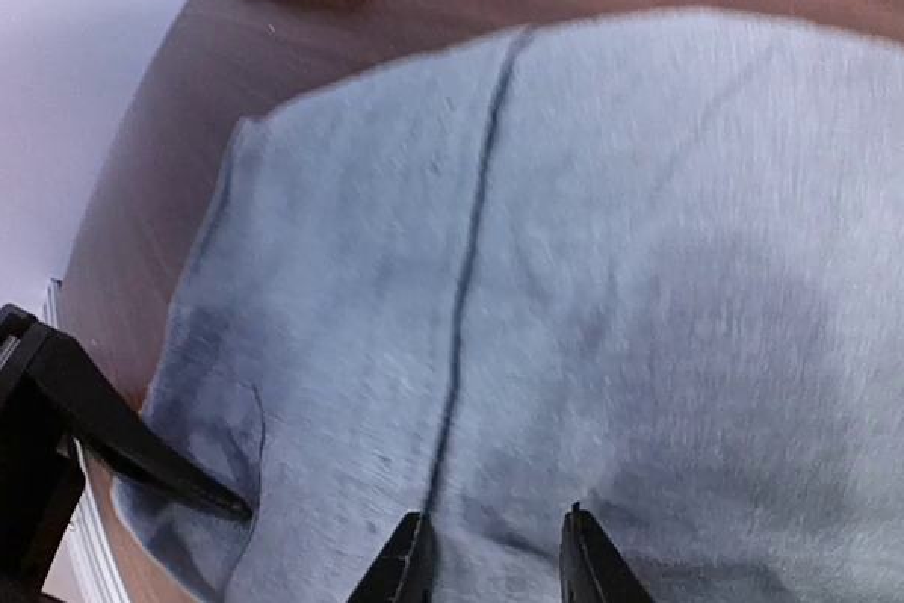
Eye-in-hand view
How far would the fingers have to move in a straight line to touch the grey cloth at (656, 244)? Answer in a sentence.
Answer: Right now, the grey cloth at (656, 244) is 73 mm from the gripper tips.
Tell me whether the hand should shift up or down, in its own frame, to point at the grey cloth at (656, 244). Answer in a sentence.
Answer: To aim directly at the grey cloth at (656, 244), the end effector must shift, in its own frame, up.
